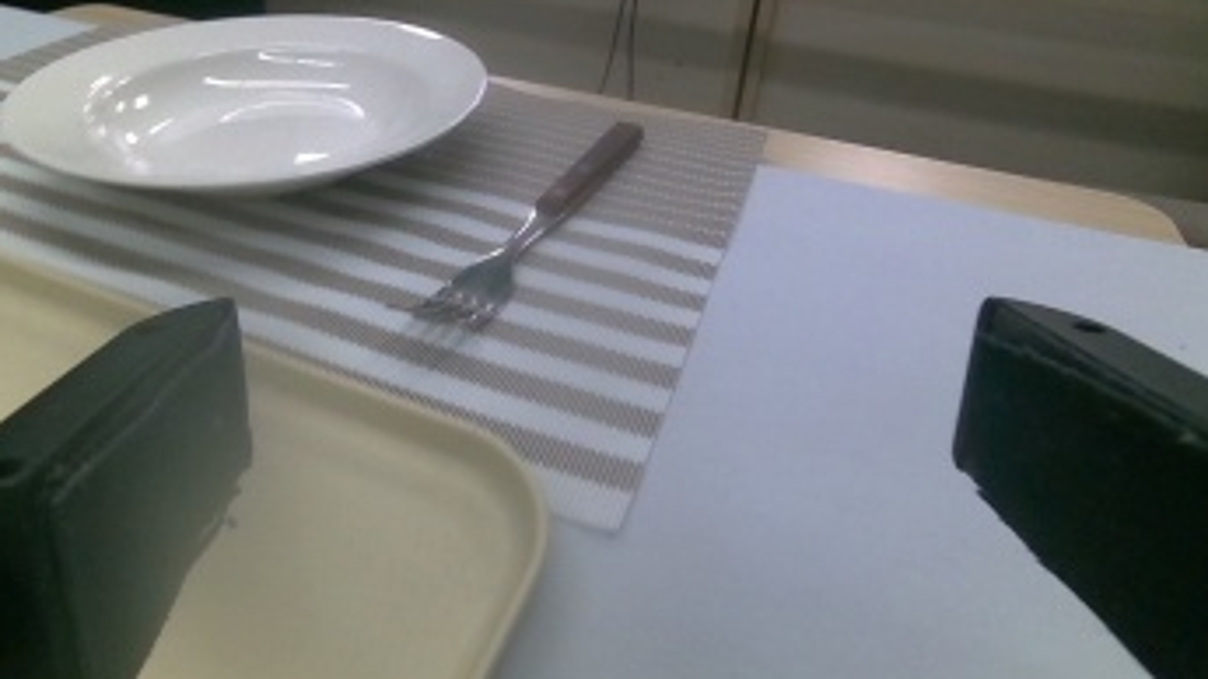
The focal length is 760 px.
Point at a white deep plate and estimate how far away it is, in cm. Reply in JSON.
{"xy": [257, 106], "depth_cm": 39.7}
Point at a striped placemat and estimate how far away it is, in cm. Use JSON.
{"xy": [561, 376], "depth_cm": 24.2}
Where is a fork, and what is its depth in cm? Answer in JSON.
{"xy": [474, 295], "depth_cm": 27.6}
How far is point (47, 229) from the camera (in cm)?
30.4
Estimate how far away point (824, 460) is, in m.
0.216
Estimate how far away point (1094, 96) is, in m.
1.242
